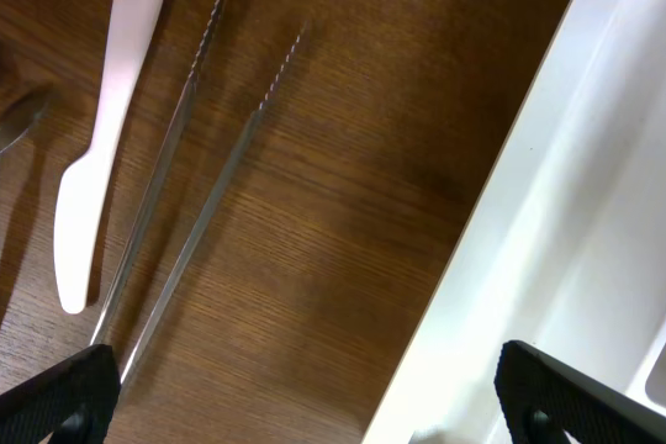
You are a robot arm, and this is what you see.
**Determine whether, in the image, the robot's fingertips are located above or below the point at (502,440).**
In the image, the robot's fingertips are above the point at (502,440).

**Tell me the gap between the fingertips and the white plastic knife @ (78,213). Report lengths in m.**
The gap is 0.157 meters.

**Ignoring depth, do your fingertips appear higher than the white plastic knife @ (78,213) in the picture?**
No.

